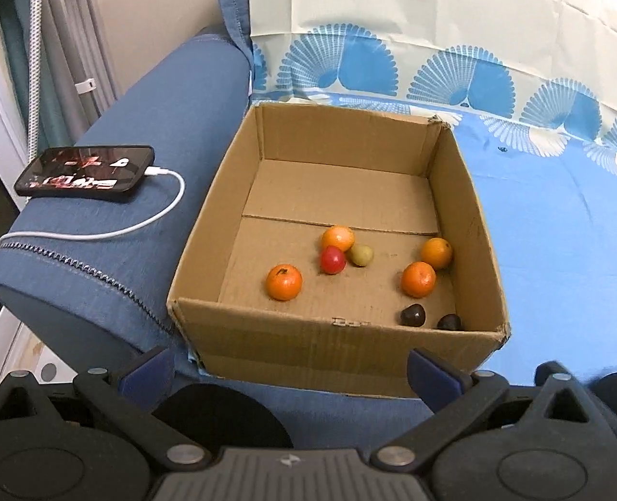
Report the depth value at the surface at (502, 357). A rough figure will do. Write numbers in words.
three hundred seventy-four millimetres

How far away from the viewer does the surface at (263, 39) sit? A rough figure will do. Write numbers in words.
six hundred sixty-eight millimetres

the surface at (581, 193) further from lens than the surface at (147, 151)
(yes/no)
yes

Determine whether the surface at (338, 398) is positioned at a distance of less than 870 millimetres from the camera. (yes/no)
yes

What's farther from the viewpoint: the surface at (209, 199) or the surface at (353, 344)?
the surface at (209, 199)

